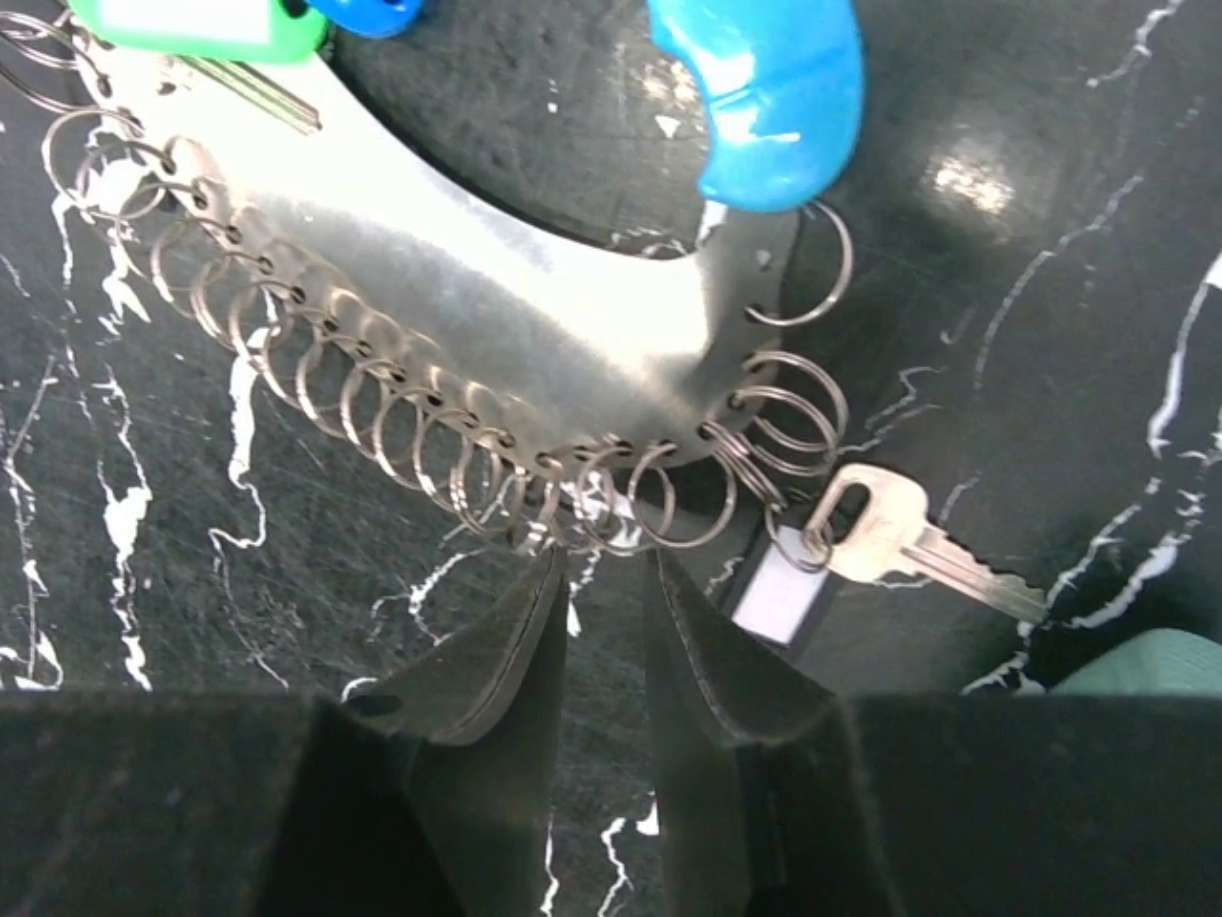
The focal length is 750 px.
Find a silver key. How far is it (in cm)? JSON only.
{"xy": [892, 539], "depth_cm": 15.5}
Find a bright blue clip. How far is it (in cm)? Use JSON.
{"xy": [367, 27], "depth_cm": 13.4}
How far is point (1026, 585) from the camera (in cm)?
15.4
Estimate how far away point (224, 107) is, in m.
0.15
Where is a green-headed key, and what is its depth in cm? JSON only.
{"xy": [222, 29], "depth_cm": 13.7}
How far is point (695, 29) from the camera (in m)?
0.12
